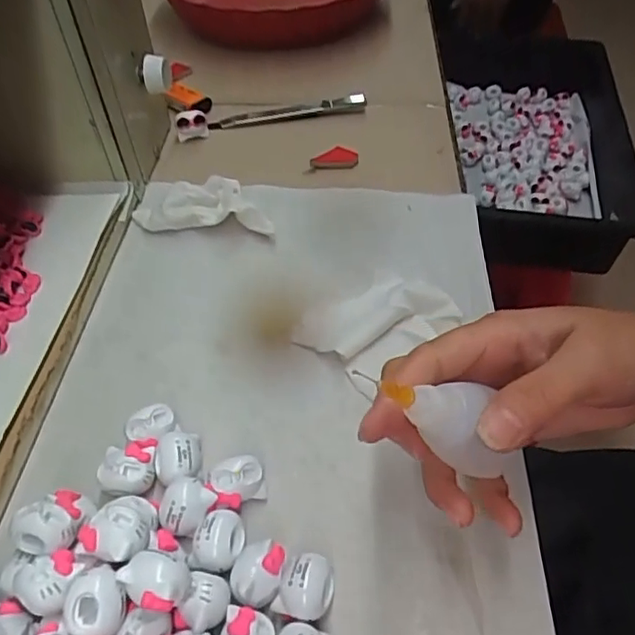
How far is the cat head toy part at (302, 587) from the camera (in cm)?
23.9
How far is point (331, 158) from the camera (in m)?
0.443
